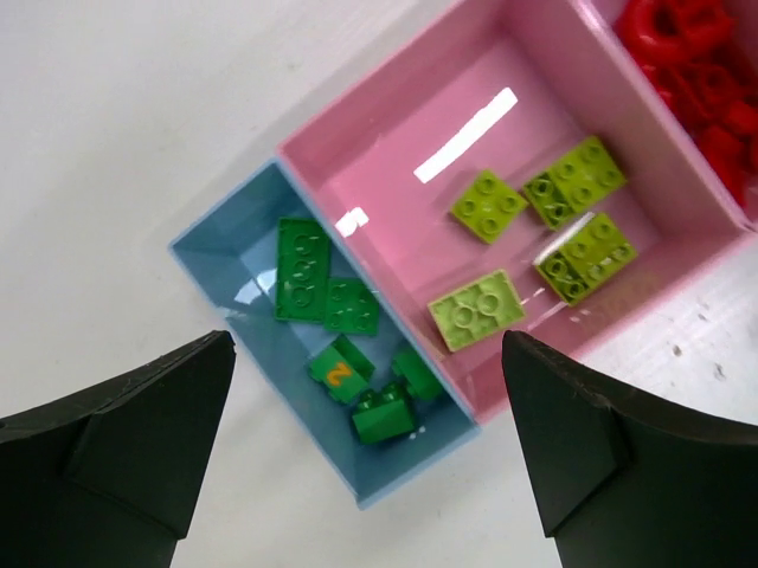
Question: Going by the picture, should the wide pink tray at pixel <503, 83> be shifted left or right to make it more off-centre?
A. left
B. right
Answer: B.

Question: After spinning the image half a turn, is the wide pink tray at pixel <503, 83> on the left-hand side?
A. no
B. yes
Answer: B.

